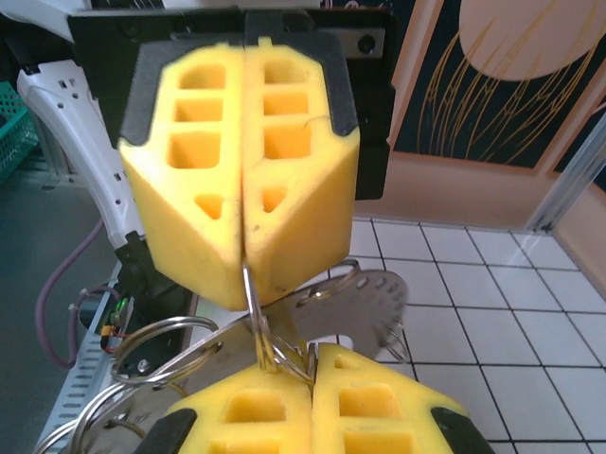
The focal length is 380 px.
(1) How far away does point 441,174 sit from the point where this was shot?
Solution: It's 76.6 cm away.
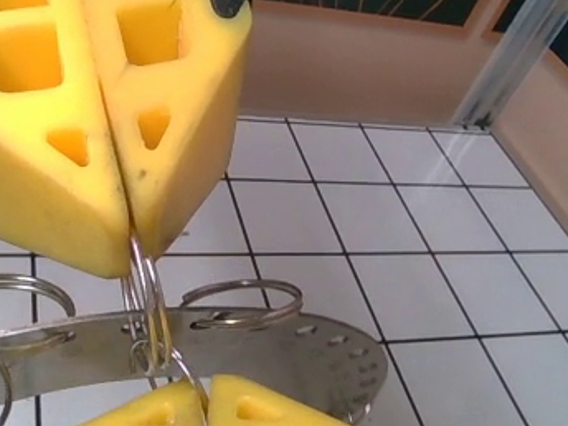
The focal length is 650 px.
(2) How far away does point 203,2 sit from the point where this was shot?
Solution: It's 9.6 cm away.
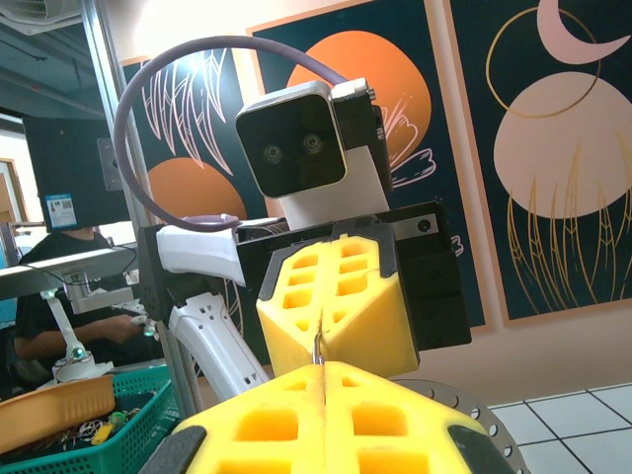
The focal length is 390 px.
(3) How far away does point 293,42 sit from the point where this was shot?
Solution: It's 69.0 cm away.
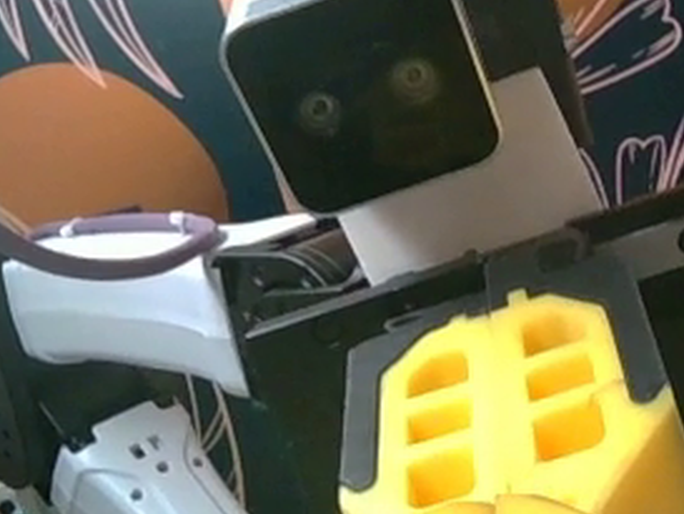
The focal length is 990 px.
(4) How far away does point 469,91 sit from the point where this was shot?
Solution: It's 18.3 cm away.
